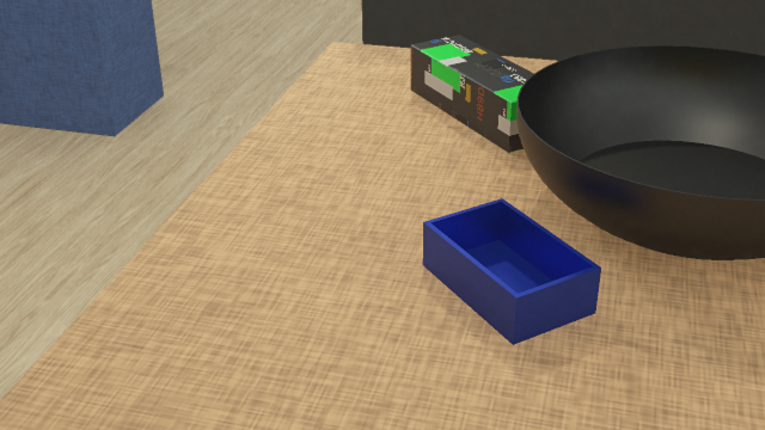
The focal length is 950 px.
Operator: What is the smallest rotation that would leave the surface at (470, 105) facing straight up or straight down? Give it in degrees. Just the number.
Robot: 90
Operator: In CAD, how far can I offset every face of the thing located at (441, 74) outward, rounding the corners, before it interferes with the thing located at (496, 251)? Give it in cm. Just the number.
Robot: 12.2
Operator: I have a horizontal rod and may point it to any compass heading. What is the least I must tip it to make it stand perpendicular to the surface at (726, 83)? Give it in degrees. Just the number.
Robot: 21
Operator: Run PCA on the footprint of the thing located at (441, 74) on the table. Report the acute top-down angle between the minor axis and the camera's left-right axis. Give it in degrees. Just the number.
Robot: 29
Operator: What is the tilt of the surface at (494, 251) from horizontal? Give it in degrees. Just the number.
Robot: 0
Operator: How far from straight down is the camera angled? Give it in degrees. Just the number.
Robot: 60
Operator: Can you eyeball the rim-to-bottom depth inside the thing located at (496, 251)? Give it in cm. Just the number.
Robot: 2.7
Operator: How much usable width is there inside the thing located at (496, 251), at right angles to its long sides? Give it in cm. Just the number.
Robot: 5.0
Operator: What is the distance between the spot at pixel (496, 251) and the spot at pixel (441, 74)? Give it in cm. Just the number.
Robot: 22.0
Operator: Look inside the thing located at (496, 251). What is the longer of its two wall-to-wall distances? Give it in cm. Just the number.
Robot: 8.2
